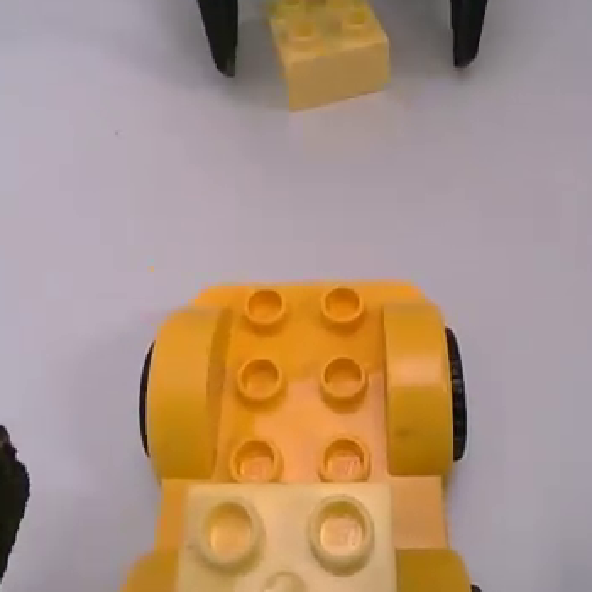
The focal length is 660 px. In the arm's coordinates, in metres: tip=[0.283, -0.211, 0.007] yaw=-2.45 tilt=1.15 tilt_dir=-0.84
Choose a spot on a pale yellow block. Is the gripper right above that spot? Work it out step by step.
Pale yellow block: at (273, 552)
Where the gripper would land: (339, 480)
Offset right in the image ≈ -0.010 m
Offset up in the image ≈ -0.010 m
Image right, in the arm's axes = (cos(yaw), sin(yaw)) = (cos(-2.45), sin(-2.45)) = (-0.770, -0.638)
Image up, in the arm's axes = (-sin(yaw), cos(yaw)) = (0.638, -0.770)
Move = offset right · image right + offset up · image up = -0.010 · (-0.770, -0.638) + (-0.010) · (0.638, -0.770) = (0.001, 0.014) m
Target = tip + move = (0.283, -0.211) + (0.001, 0.014) = (0.284, -0.197) m
Length of the move = √(0.001² + 0.014²) = 0.014 m
Lined up (within 0.02 m)? 0.014 < 0.02, so yes
